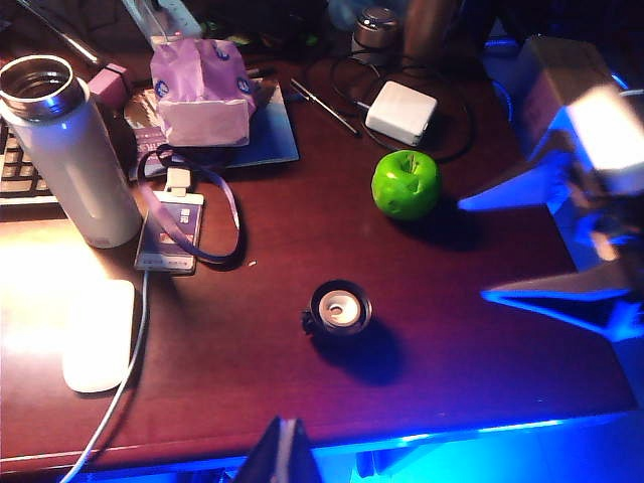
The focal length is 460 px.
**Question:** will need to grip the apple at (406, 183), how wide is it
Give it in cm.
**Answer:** Approx. 7.7 centimeters.

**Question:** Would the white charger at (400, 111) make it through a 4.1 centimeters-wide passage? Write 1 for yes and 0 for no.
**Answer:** 0

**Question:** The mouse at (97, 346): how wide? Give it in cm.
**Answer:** Approx. 6.3 centimeters.

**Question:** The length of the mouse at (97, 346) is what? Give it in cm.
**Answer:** Approx. 11.0 centimeters.

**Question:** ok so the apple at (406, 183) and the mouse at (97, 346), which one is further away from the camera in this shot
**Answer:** The apple.

